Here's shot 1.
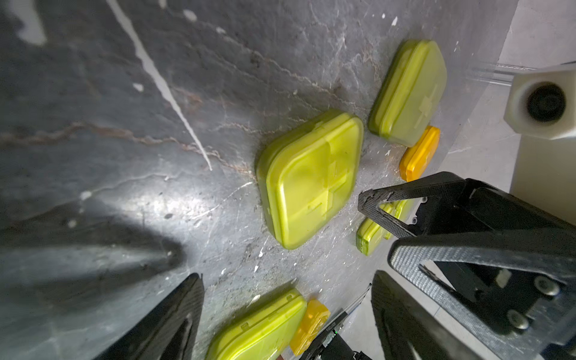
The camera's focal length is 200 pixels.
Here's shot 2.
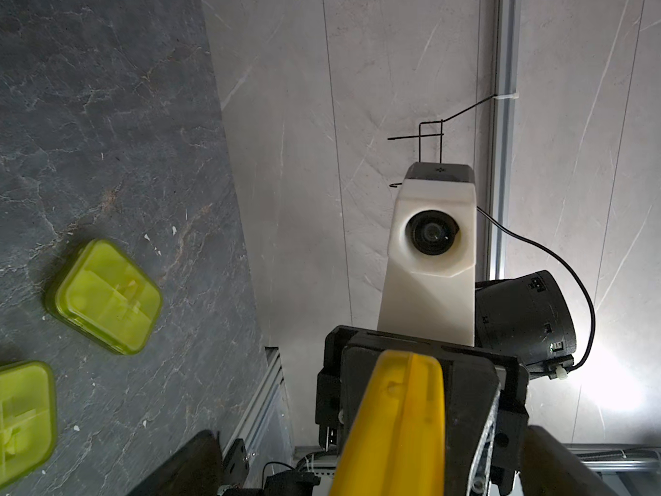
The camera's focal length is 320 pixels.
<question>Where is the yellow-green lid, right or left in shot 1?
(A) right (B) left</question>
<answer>A</answer>
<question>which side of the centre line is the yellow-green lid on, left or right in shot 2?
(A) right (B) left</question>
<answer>B</answer>
